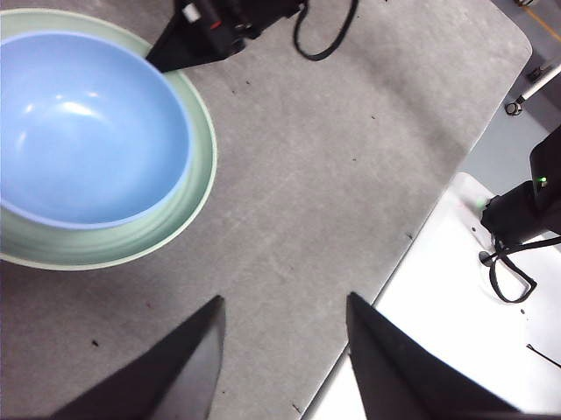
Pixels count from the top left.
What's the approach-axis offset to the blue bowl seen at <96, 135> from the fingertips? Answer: 20.7 centimetres in the pointing direction.
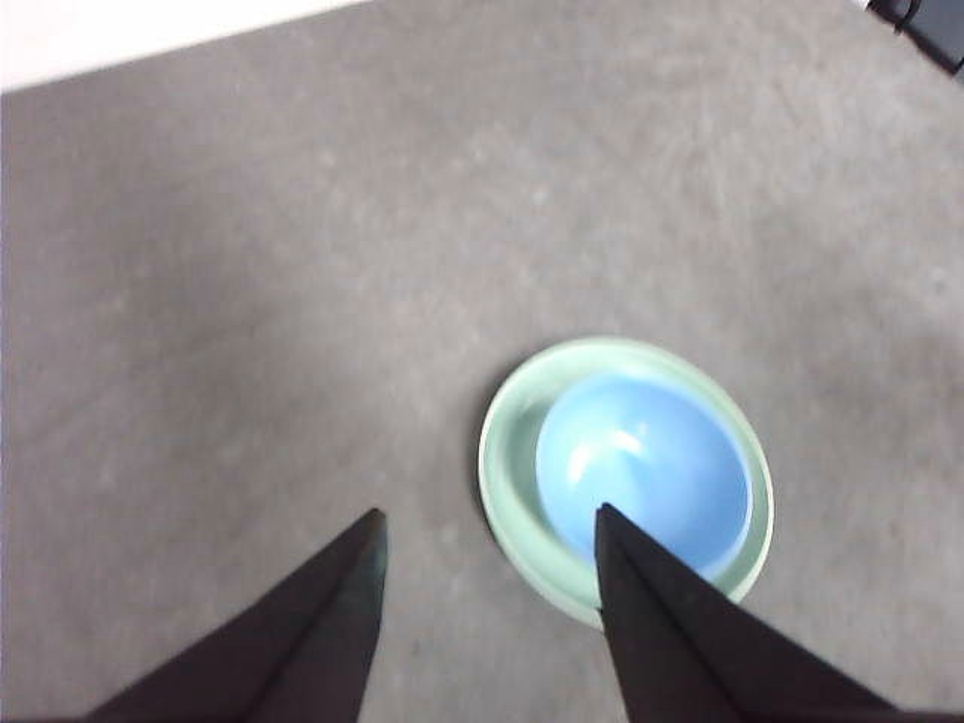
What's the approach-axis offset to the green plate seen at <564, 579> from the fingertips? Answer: 24.5 centimetres in the pointing direction.
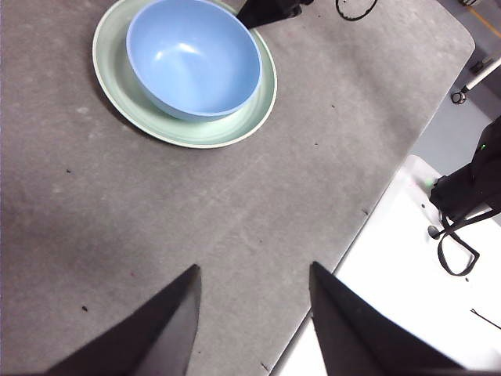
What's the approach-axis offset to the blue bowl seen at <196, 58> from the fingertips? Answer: 34.3 centimetres in the pointing direction.
